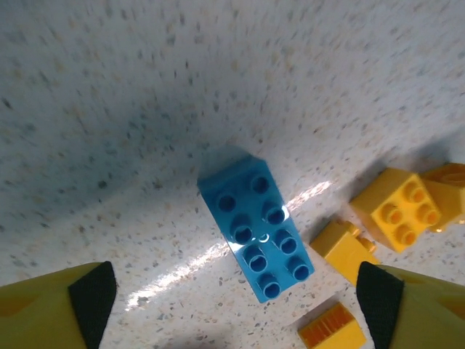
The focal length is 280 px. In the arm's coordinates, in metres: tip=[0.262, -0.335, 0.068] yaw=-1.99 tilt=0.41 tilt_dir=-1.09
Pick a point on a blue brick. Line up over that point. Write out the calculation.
Blue brick: pixel (241, 195)
Going straight down, the gripper lands at: (209, 226)
Offset right in the image ≈ 0.011 m
Offset up in the image ≈ 0.019 m
Image right, in the arm's axes = (cos(yaw), sin(yaw)) = (cos(-1.99), sin(-1.99)) = (-0.407, -0.913)
Image up, in the arm's axes = (-sin(yaw), cos(yaw)) = (0.913, -0.407)
Move = offset right · image right + offset up · image up = 0.011 · (-0.407, -0.913) + 0.019 · (0.913, -0.407) = (0.013, -0.018) m
Goal = tip + move = (0.262, -0.335) + (0.013, -0.018) = (0.275, -0.353) m
Length of the move = √(0.013² + (-0.018)²) = 0.022 m
Already lined up (within 0.02 m)? 0.022 ≥ 0.02, so no
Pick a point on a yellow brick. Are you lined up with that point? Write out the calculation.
Yellow brick: pixel (396, 207)
Going straight down, the gripper lands at: (209, 226)
Offset right in the image ≈ 0.090 m
Offset up in the image ≈ 0.010 m
Image right, in the arm's axes = (cos(yaw), sin(yaw)) = (cos(-1.99), sin(-1.99)) = (-0.407, -0.913)
Image up, in the arm's axes = (-sin(yaw), cos(yaw)) = (0.913, -0.407)
Move = offset right · image right + offset up · image up = 0.090 · (-0.407, -0.913) + 0.010 · (0.913, -0.407) = (-0.027, -0.086) m
Goal = tip + move = (0.262, -0.335) + (-0.027, -0.086) = (0.235, -0.421) m
Length of the move = √((-0.027)² + (-0.086)²) = 0.090 m
Lined up (within 0.02 m)? 0.090 ≥ 0.02, so no
